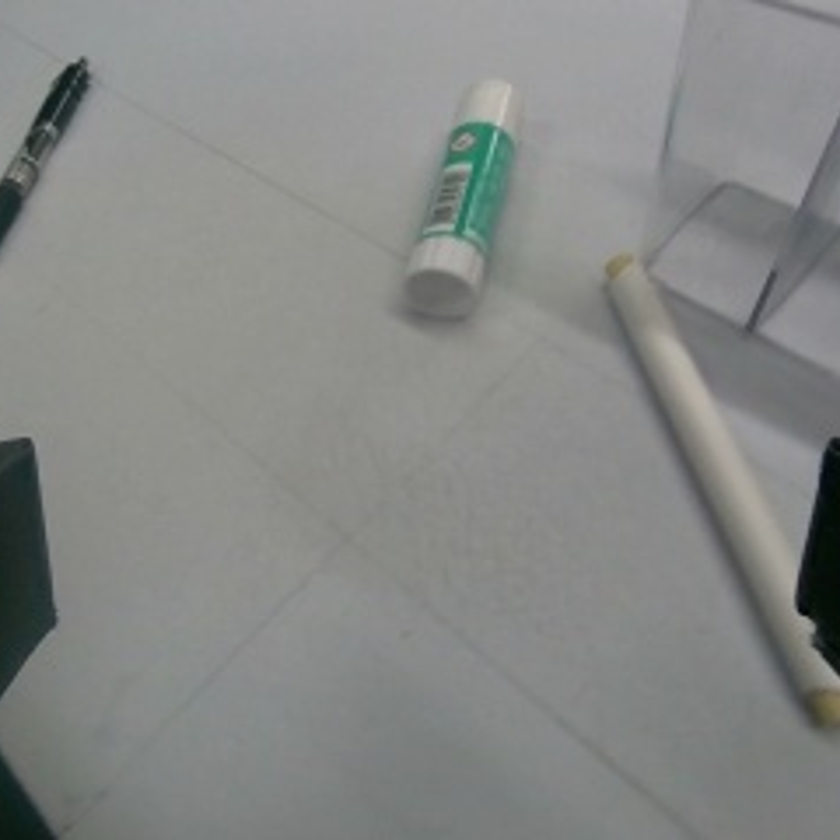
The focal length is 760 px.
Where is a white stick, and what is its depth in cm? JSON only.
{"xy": [712, 474], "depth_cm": 20.8}
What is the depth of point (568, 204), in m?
0.279
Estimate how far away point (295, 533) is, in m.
0.228
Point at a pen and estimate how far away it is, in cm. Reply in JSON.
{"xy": [22, 169], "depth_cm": 33.3}
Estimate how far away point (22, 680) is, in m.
0.219
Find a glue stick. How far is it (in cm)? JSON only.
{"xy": [460, 197], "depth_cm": 25.5}
